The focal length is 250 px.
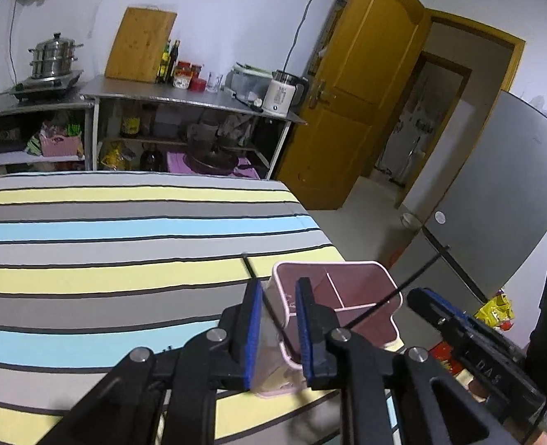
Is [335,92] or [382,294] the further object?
[335,92]

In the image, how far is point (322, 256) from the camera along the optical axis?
488 mm

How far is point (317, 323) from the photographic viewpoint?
8.8 centimetres

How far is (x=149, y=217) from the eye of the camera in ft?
1.345

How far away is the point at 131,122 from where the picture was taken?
3.867 ft

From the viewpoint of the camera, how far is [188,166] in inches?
52.31

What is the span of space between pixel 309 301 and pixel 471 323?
18.0cm

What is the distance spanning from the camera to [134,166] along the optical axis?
139.1cm

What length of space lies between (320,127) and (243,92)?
0.538 meters

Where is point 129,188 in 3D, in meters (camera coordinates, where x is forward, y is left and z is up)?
(0.450, 0.290, 0.068)

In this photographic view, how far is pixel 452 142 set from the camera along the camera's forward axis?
7.150 ft

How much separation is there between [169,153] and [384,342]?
4.797ft

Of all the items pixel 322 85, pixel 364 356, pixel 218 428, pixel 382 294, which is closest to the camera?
pixel 364 356

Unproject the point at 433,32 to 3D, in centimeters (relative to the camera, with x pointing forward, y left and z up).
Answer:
(200.5, -198.8, 236.1)

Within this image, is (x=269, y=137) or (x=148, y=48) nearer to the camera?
(x=148, y=48)

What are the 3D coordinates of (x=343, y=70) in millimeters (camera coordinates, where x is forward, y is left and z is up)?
(1303, -422, 922)

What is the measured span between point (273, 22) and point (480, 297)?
186.2 cm

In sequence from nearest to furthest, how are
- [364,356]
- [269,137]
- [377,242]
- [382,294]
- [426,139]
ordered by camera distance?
[364,356]
[382,294]
[269,137]
[377,242]
[426,139]

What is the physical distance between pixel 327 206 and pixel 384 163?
1.884m

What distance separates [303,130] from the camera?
1.490 metres

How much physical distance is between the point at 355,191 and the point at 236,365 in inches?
113.70

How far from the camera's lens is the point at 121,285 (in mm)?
291

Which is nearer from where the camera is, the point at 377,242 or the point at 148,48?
the point at 148,48
